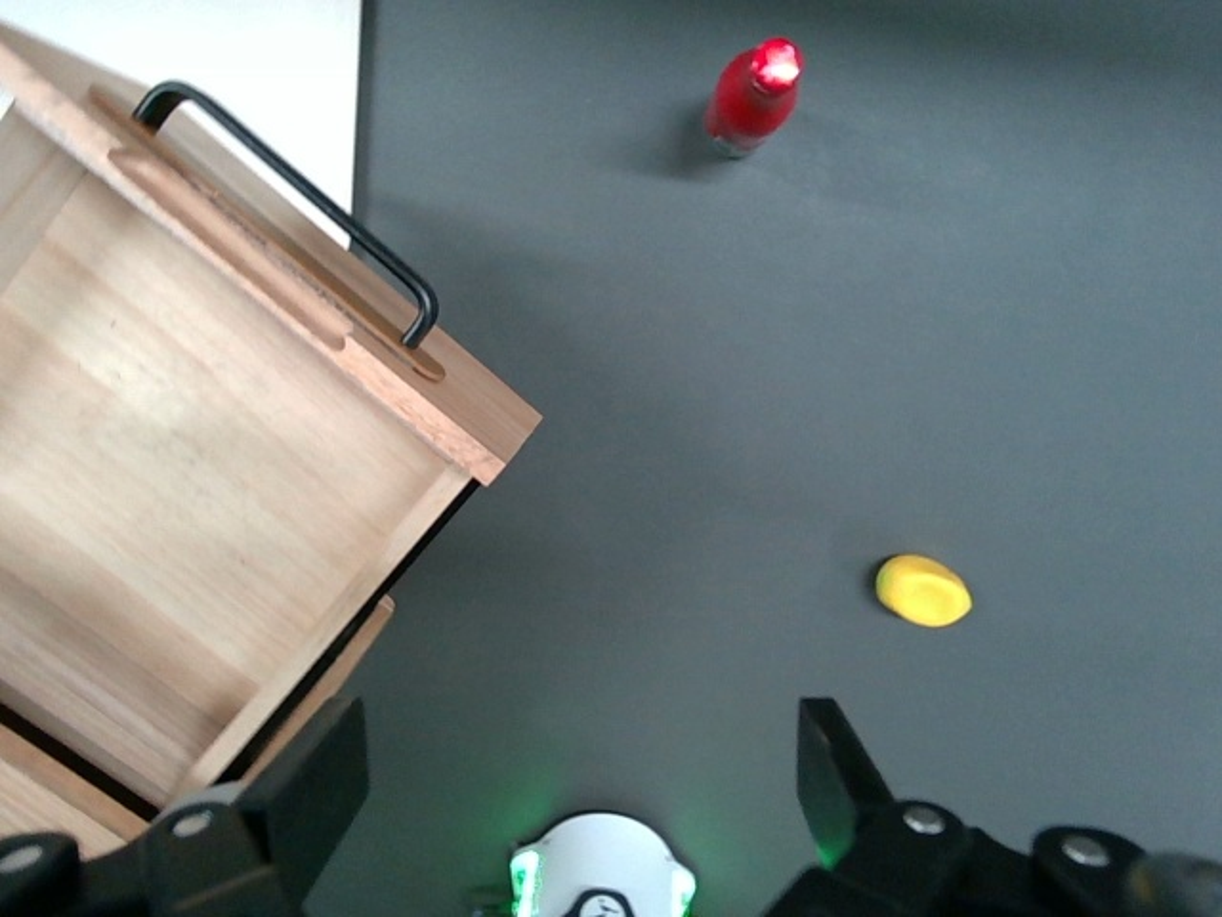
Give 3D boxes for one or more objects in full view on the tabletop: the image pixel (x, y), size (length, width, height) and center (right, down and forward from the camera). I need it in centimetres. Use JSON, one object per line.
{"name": "red bottle", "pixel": [757, 92], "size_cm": [4.5, 4.3, 17.4], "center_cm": [8.9, -23.4, 49.8]}

